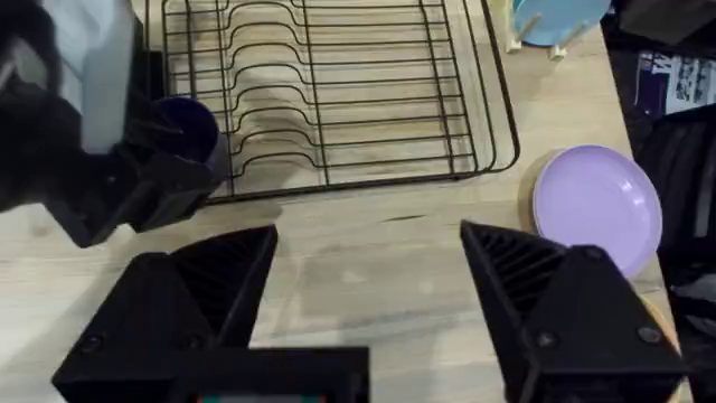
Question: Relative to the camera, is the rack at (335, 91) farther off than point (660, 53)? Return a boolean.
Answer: False

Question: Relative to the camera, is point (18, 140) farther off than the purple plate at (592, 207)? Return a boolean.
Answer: False

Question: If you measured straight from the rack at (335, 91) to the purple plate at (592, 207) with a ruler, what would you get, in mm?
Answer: Roughly 372 mm.

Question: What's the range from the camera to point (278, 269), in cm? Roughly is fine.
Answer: Depth: 47 cm.

